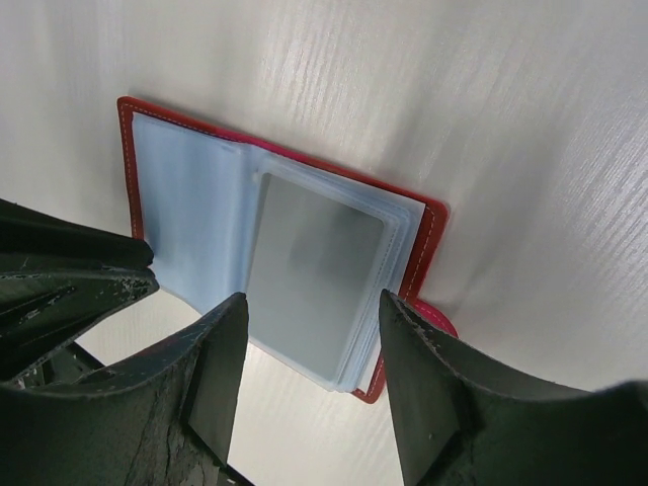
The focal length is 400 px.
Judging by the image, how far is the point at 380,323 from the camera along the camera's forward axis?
0.474ft

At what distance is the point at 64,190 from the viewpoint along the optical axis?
25.0 cm

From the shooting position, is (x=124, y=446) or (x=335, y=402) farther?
(x=335, y=402)

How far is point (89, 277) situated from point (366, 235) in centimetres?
12.3

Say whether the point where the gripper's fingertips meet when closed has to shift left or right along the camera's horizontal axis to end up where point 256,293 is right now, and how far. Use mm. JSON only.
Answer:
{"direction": "left", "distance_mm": 28}

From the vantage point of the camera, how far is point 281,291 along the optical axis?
0.180 meters

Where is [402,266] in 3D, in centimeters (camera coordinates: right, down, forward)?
(3.0, 0.8, 15.1)

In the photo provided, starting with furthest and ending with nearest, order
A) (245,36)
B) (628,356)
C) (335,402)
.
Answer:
(335,402) → (245,36) → (628,356)

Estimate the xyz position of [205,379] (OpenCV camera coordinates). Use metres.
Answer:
(-0.027, 0.030, 0.090)

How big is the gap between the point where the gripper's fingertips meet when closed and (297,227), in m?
0.032

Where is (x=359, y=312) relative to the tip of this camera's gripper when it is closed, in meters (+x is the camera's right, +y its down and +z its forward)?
(0.019, 0.007, 0.016)

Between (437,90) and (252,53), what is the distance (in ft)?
0.241

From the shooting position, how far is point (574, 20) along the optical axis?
10.5 centimetres

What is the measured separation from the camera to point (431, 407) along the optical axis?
0.082 meters

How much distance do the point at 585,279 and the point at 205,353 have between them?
0.118m

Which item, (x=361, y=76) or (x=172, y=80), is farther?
(x=172, y=80)

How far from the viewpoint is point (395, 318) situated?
11.8 cm

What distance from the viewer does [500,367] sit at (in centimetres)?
8.3

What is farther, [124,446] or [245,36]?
[245,36]

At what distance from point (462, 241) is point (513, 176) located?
0.028 metres

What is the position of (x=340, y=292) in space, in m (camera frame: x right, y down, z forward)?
(0.007, 0.019, 0.165)

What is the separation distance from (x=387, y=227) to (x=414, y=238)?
0.011m

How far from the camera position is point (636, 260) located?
11.8 centimetres

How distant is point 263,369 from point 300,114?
140 millimetres

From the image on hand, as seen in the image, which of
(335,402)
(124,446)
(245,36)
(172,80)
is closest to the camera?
(124,446)

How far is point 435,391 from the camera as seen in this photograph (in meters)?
0.078

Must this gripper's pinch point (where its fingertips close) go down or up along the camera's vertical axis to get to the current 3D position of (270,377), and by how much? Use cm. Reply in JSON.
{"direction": "down", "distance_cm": 5.3}
